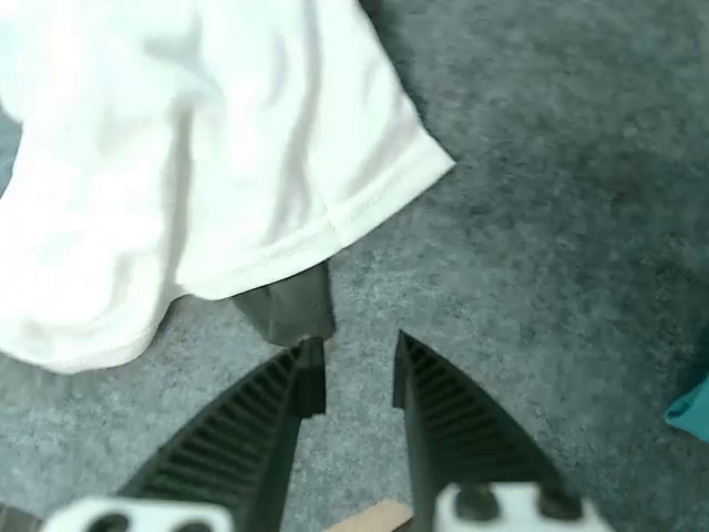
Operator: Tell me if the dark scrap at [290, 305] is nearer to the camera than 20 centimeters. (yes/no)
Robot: no
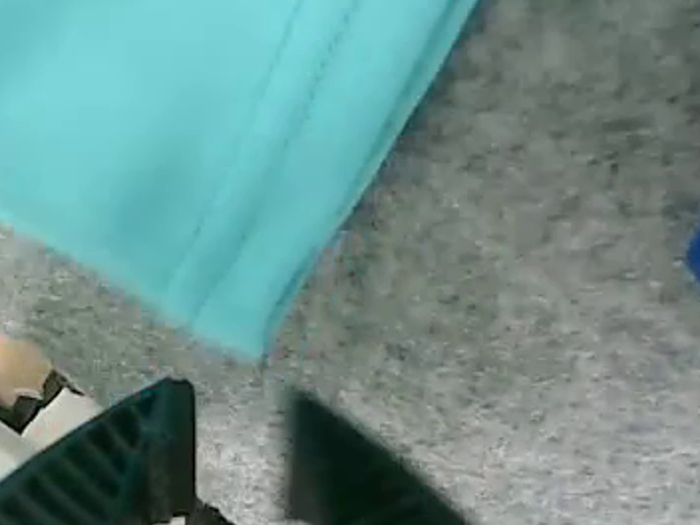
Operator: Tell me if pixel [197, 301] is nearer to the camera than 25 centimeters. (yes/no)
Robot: yes
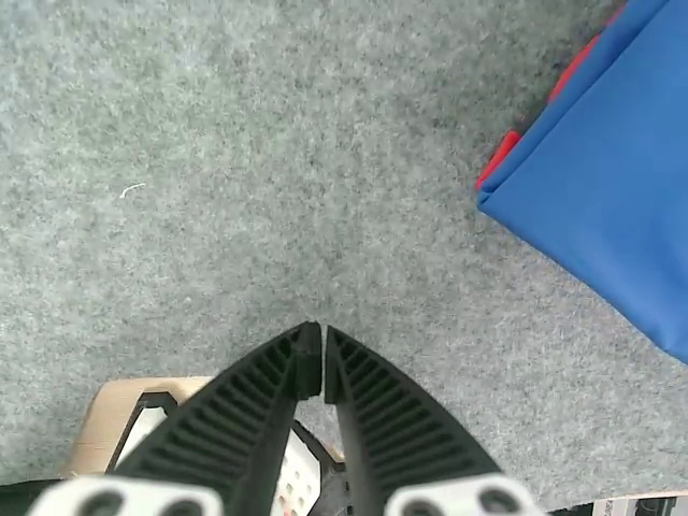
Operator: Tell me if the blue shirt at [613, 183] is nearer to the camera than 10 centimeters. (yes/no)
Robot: no
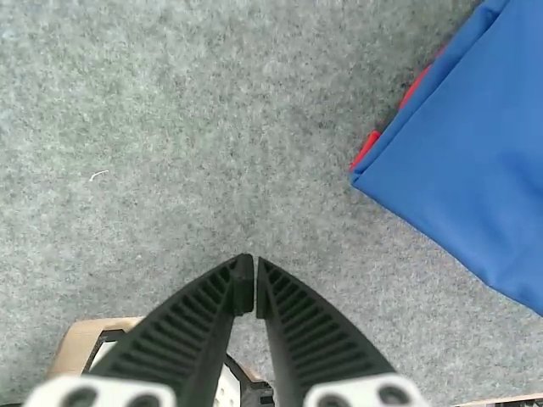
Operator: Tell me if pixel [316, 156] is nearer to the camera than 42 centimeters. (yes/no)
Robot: yes
